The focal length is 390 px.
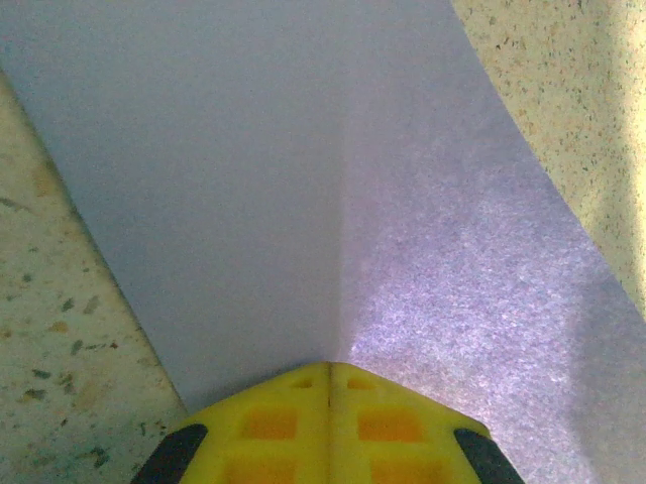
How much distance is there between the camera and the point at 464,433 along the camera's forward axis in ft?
0.204

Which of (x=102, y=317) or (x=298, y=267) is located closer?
(x=102, y=317)

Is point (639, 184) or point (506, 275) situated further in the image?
point (639, 184)

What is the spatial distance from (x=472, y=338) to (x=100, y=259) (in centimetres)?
10.3

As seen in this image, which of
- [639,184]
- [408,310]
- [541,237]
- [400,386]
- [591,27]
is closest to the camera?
[400,386]

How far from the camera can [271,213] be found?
0.271 ft

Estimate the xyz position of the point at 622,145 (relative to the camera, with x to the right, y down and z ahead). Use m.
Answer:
(0.154, -0.049, 0.200)

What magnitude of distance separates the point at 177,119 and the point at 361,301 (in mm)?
59

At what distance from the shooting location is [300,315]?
0.089 meters

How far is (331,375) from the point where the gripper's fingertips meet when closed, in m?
0.012

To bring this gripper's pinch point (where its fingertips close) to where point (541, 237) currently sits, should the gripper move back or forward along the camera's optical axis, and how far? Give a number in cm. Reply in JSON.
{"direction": "forward", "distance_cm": 4.5}

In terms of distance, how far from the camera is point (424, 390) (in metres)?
0.114

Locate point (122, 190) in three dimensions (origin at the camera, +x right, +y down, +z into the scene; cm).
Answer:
(-3.4, -0.9, 6.6)

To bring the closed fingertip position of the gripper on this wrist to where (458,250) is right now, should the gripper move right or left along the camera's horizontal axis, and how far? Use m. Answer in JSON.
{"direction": "right", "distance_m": 0.039}

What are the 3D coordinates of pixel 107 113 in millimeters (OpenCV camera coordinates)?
(-35, -21, 64)

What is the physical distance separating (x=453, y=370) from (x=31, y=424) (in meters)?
0.103

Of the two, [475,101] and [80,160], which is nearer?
[80,160]

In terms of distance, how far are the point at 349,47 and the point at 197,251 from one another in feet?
0.195

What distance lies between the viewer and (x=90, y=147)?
6.3cm

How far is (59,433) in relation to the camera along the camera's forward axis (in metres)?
0.063

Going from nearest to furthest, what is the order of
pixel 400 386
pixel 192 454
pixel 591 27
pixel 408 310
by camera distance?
pixel 192 454 < pixel 400 386 < pixel 408 310 < pixel 591 27

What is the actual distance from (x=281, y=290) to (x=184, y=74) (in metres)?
0.047

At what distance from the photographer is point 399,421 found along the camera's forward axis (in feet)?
0.234

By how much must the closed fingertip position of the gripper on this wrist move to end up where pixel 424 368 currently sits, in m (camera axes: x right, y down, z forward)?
(0.028, 0.002, 0.019)

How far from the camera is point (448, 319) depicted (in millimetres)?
114

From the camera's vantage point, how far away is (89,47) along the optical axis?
6.2cm
